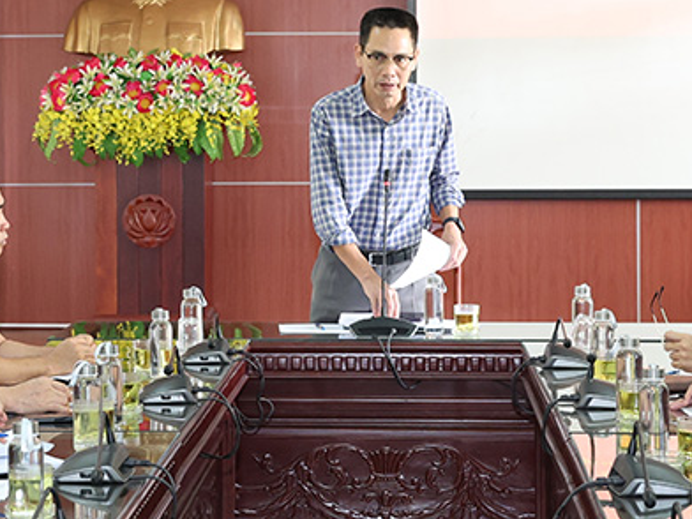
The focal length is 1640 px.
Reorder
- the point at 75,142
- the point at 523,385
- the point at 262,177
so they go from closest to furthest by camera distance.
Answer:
the point at 523,385 < the point at 75,142 < the point at 262,177

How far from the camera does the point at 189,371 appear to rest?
3910mm

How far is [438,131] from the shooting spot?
5.32m

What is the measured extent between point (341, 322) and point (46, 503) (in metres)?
2.36

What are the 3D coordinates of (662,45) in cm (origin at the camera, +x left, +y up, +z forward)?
(-148, 101, 768)

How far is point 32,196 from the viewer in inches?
311

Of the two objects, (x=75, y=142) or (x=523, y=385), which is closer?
(x=523, y=385)

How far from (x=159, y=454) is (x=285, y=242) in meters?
5.02

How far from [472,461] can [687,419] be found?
1247mm

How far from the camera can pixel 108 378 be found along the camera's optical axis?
2.98m

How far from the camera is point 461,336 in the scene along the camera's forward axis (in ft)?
14.8

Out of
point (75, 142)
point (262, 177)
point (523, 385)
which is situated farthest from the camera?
point (262, 177)

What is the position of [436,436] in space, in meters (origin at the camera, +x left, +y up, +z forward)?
(-0.24, -0.46, 4.30)

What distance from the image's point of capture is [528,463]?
169 inches

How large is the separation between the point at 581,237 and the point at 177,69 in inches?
88.9

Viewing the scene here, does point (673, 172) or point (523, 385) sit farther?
point (673, 172)

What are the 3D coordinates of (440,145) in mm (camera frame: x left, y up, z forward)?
(-307, 371, 5324)

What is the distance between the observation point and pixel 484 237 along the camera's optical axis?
7827 millimetres

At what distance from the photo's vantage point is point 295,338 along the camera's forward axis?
14.6 feet

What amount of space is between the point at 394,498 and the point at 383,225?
1158mm

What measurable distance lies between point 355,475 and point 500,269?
3.60 meters

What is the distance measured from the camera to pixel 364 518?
4.34m
